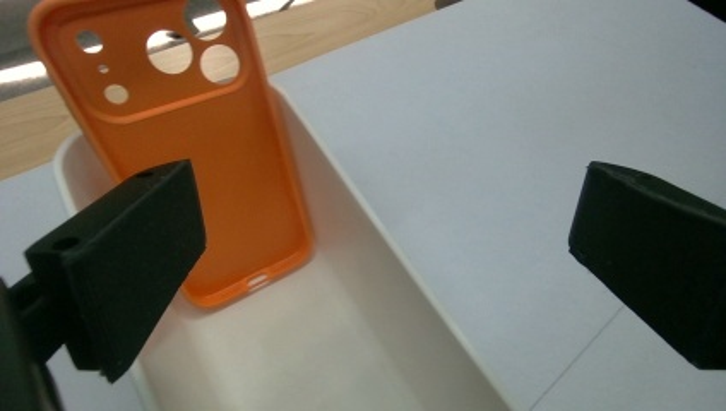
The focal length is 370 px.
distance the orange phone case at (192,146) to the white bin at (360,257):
92 mm
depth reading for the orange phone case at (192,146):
168 mm
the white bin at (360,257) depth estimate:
174 mm
